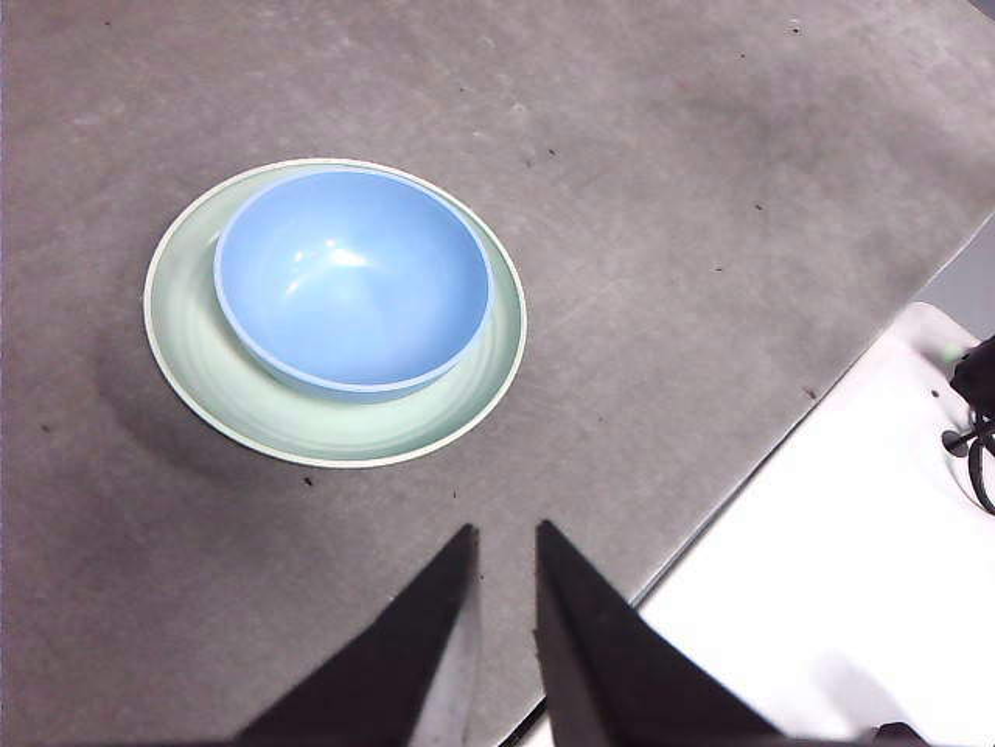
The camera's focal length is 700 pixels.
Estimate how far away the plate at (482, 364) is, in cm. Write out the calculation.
True size ≈ 20.1 cm
Edge pixels: (143, 313), (524, 313)
Apparent size = 524 - 143 = 381 px
Depth = focal length × true size / apparent size = 700 × 20.1 / 381 = 36.9 cm
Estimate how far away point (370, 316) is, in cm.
40.7
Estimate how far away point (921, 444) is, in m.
0.465
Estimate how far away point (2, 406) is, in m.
0.338
